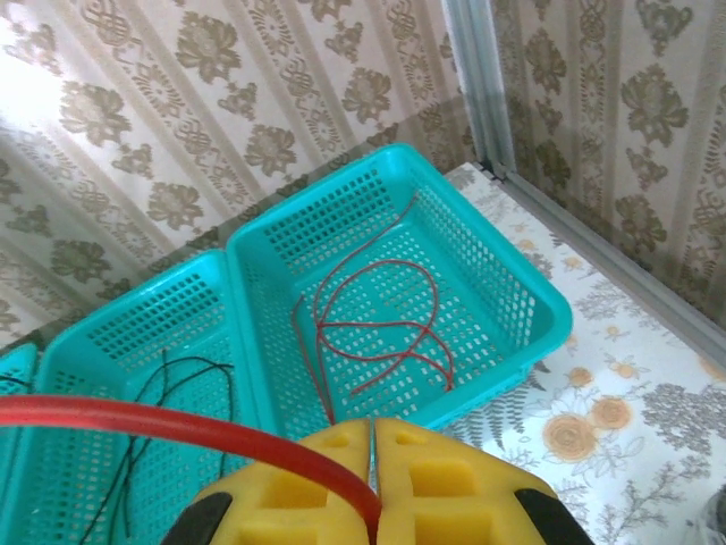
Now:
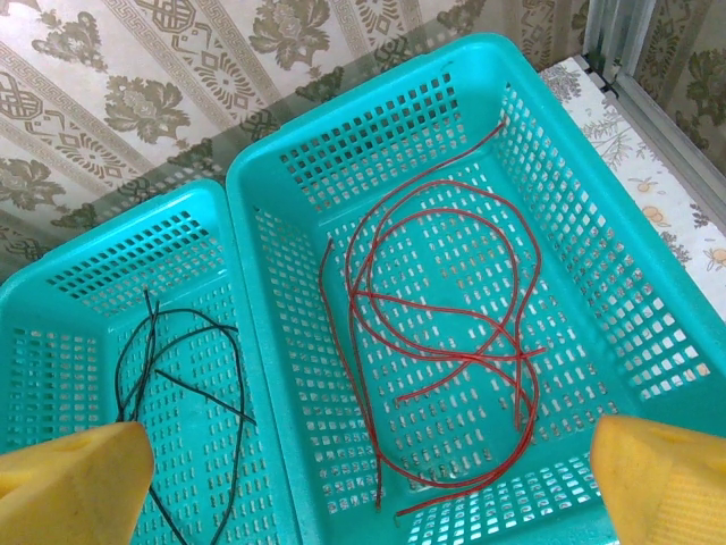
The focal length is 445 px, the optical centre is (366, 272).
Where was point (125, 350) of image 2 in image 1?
[140, 394]
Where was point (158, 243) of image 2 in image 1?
[174, 301]
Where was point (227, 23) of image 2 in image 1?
[230, 147]
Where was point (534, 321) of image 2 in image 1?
[450, 323]
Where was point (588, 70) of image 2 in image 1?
[481, 169]
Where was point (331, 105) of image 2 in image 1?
[299, 194]
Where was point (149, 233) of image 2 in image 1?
[168, 292]
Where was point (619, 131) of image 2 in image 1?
[501, 198]
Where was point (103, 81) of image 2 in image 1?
[150, 185]
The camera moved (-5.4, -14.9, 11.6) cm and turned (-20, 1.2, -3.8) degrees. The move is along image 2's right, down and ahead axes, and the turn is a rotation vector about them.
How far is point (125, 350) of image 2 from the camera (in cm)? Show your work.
In image 1: (140, 394)
Lens distortion: small
Corrected for the turn = (140, 394) rotated by (20, -1.2, 3.8) degrees = (132, 221)
Disparity in y = 221 - 350 = -129 px
Pixels from centre = 221 - 272 = -51 px
Depth = (focal length · move down - pixels from centre · move ahead) / disparity = (445 · (-14.9) - (-51) · 11.6) / (-129) = (-6630.5 - (-591.6)) / (-129) = -6038.9 / (-129) = 46.8 cm
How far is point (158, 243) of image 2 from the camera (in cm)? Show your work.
In image 1: (174, 301)
Lens distortion: small
Corrected for the turn = (174, 301) rotated by (20, -1.2, 3.8) degrees = (158, 128)
Disparity in y = 128 - 243 = -115 px
Pixels from centre = 128 - 272 = -144 px
Depth = (focal length · move down - pixels from centre · move ahead) / disparity = (445 · (-14.9) - (-144) · 11.6) / (-115) = (-6630.5 - (-1670.4)) / (-115) = -4960.1 / (-115) = 43.1 cm
